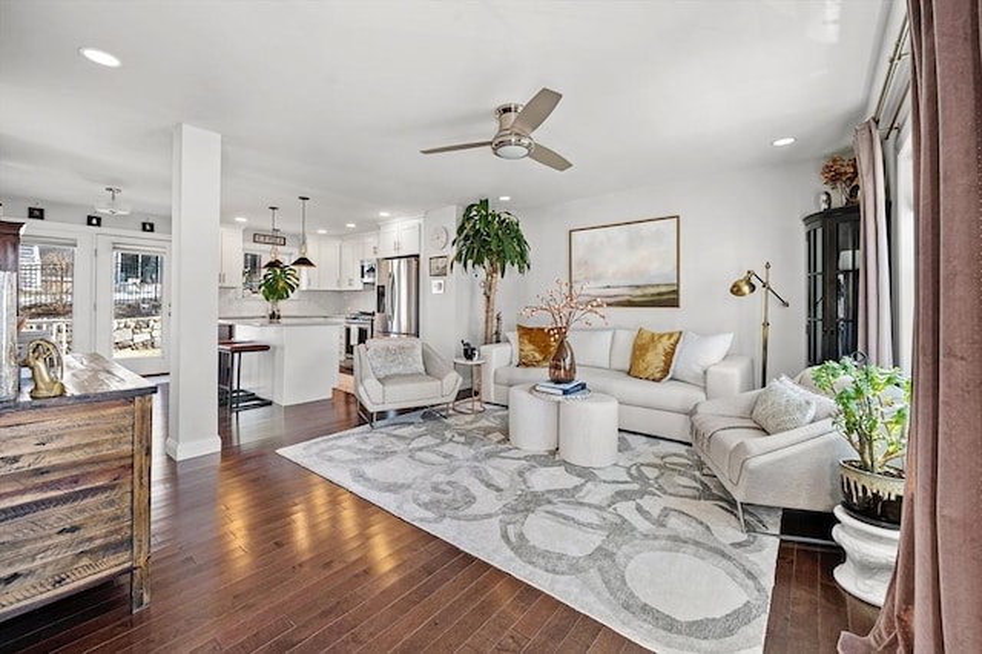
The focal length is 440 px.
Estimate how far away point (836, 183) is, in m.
3.324
